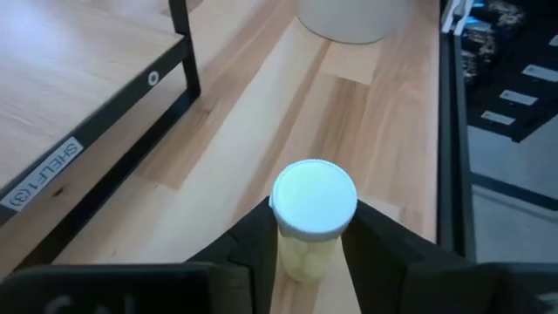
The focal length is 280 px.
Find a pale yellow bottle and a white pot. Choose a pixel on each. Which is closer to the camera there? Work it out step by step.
Pale yellow bottle: pixel (311, 209), depth ~ 8.5 cm
White pot: pixel (339, 21), depth ~ 24.0 cm
Comparison: 8.5 < 24.0
Answer: pale yellow bottle
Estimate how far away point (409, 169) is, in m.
0.176
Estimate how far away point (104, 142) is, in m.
0.167
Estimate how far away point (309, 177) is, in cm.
9.2
